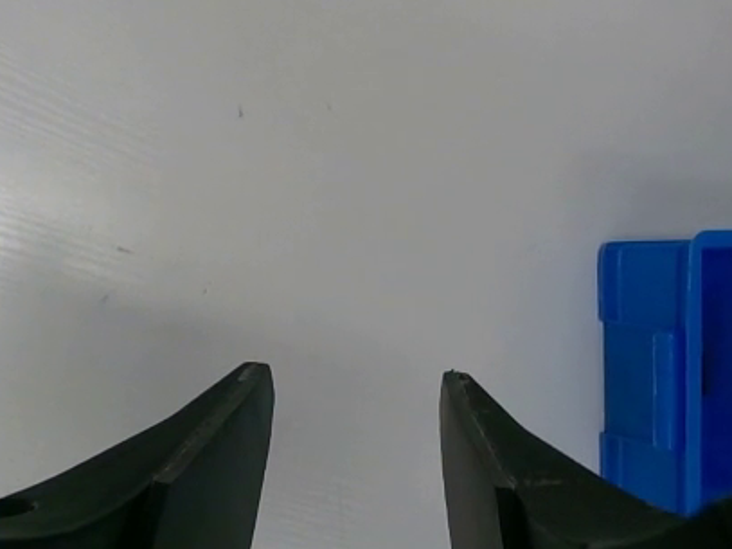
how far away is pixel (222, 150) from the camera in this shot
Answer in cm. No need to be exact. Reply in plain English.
Seen from the camera, pixel (222, 150) lies at a depth of 38 centimeters.
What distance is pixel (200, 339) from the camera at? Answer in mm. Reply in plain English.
Pixel (200, 339) has a depth from the camera of 376 millimeters.
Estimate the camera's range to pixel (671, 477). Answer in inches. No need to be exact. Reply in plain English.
From the lens, pixel (671, 477) is about 17 inches away.
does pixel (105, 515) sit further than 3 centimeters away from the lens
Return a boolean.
true
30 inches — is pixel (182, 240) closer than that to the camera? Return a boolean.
true
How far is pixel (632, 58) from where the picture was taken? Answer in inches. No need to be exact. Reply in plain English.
The camera sees pixel (632, 58) at a depth of 20 inches.
